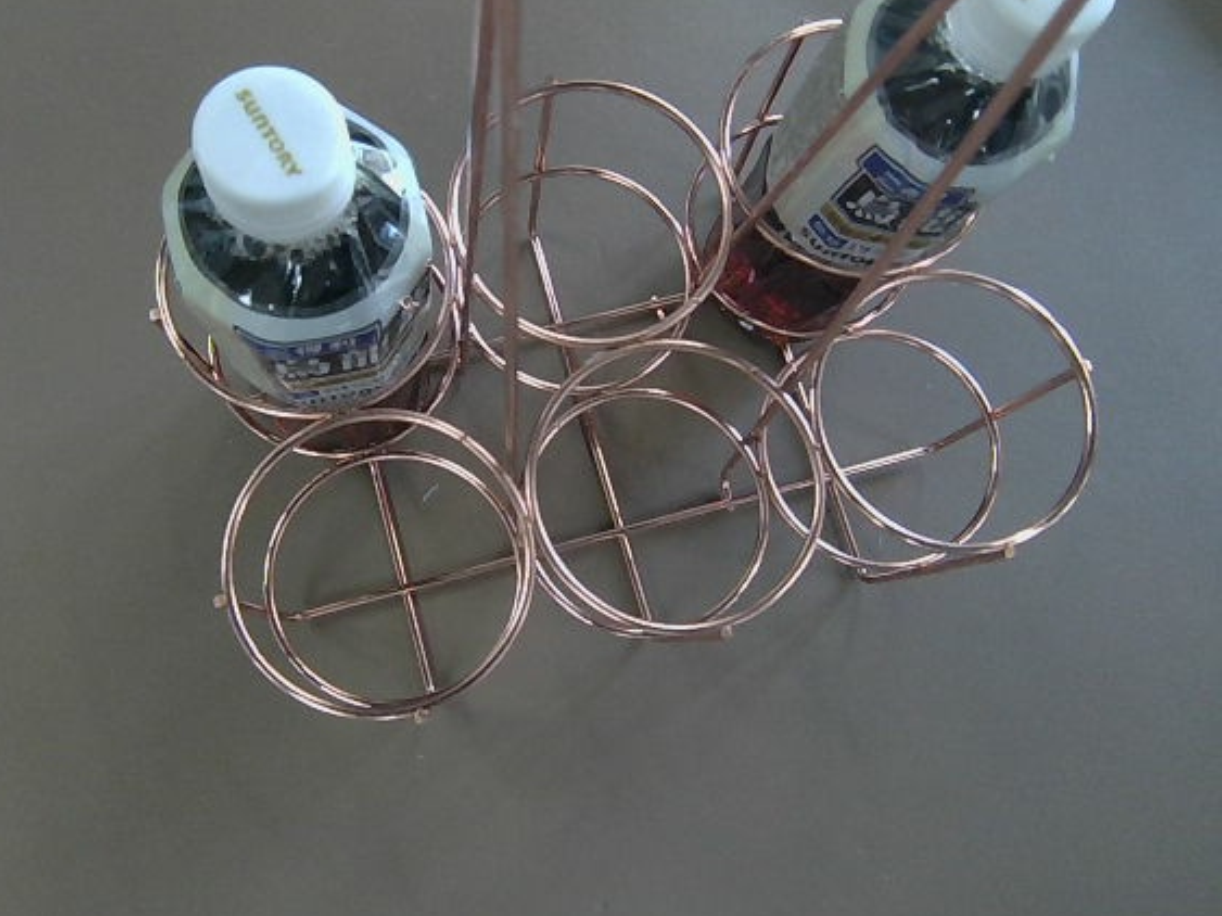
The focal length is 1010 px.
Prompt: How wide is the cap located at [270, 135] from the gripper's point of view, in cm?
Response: About 2.9 cm.

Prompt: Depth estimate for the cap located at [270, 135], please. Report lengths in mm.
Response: About 194 mm.

